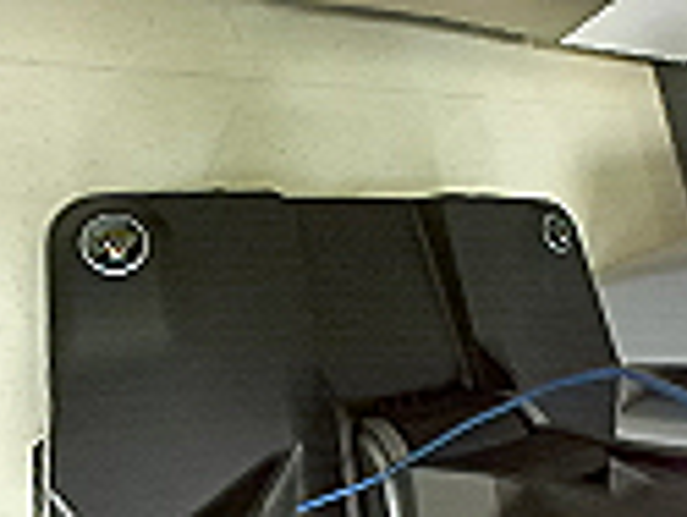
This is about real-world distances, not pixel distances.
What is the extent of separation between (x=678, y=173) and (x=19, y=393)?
1.543 meters

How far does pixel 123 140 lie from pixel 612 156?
1.107 metres

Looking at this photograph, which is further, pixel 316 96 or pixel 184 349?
pixel 316 96

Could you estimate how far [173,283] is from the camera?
0.466 meters

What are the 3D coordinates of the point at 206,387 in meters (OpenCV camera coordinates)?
(-0.121, 0.115, 0.451)

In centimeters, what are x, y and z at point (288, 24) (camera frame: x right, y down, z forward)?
(-9.9, -42.7, 91.6)

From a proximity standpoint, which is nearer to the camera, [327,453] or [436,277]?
[327,453]

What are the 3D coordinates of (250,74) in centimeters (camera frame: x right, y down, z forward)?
(-15.9, -31.6, 86.4)

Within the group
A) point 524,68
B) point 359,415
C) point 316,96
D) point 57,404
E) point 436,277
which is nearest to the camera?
point 57,404

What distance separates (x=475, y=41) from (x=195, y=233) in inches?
35.07

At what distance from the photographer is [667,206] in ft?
4.176

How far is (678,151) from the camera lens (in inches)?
50.48

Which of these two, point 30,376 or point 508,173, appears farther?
point 508,173

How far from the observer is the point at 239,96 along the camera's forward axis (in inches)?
33.39

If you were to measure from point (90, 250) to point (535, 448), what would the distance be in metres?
0.406

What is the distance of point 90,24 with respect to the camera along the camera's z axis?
774 millimetres

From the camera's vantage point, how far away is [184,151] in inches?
31.16

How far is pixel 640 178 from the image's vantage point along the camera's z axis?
4.091ft

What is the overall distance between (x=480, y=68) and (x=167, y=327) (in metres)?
0.926

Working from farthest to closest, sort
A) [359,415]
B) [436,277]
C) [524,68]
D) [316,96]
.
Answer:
[524,68], [316,96], [436,277], [359,415]

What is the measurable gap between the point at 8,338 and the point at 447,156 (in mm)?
788

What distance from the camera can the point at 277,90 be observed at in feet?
2.884

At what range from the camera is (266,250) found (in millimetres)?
501
